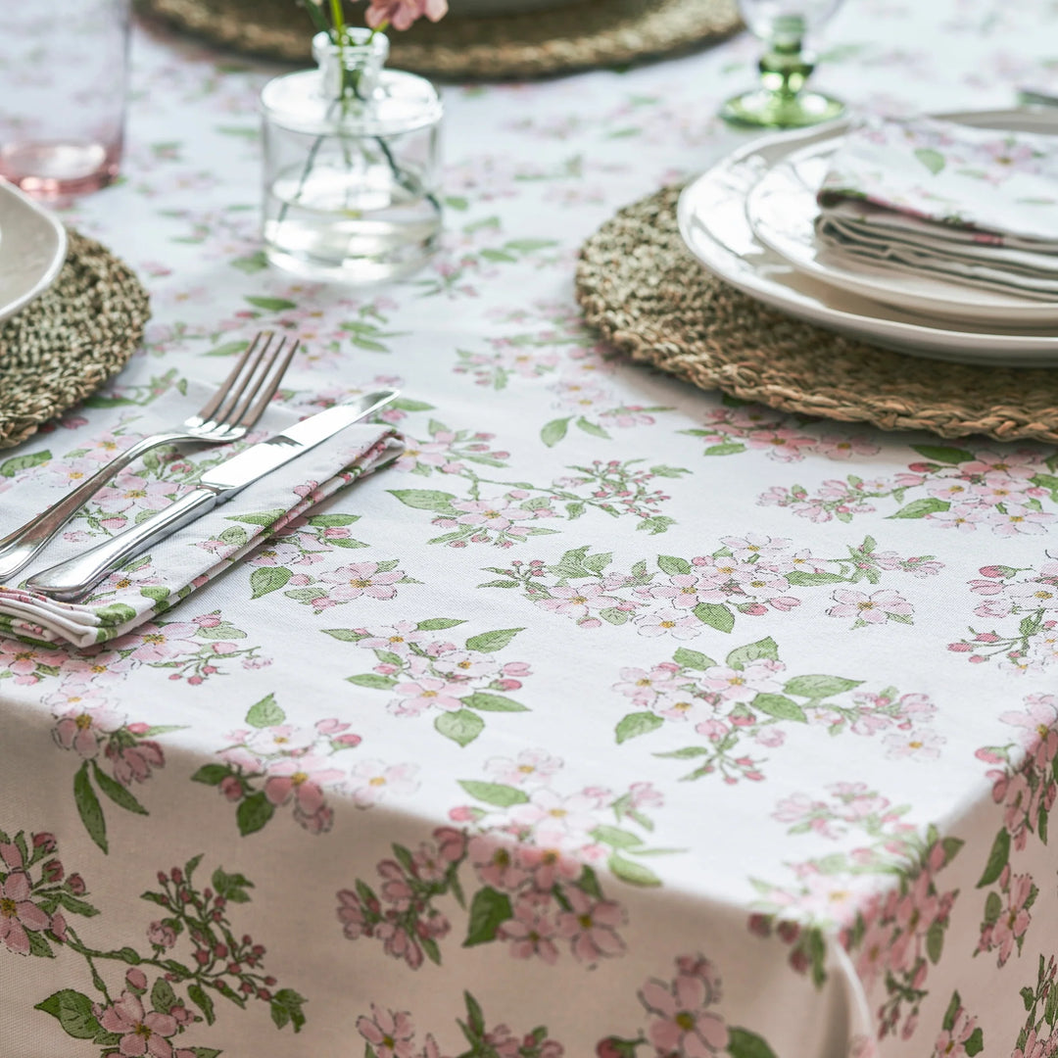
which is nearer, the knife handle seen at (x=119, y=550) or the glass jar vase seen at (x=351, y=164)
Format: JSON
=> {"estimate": "knife handle"}
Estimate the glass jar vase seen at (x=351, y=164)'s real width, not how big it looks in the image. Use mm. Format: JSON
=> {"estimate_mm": 95}
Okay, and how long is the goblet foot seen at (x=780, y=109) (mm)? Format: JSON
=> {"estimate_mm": 84}
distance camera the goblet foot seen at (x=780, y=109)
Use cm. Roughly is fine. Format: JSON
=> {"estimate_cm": 149}
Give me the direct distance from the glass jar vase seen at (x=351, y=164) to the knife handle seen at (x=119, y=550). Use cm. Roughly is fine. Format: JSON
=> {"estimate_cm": 37}
